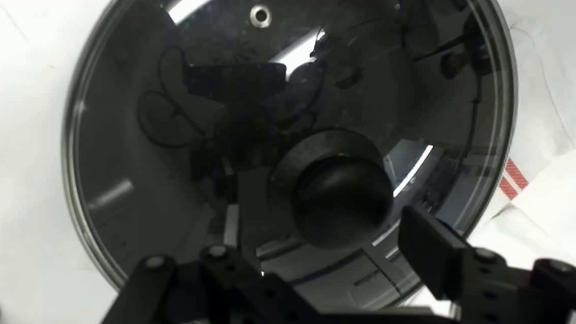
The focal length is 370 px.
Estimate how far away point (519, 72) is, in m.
0.328
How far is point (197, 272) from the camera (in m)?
0.118
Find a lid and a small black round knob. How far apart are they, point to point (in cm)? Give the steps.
Lid: pixel (314, 112), depth ≈ 29.9 cm
Small black round knob: pixel (343, 198), depth ≈ 18.0 cm
Difference in the image plane ≈ 6.5 cm
Depth difference = 29.9 - 18.0 = 11.9 cm
Total distance = sqrt(difference in the image plane^2 + depth difference^2) = sqrt(6.5^2 + 11.9^2) = 13.6 cm
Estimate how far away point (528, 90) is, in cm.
33.7
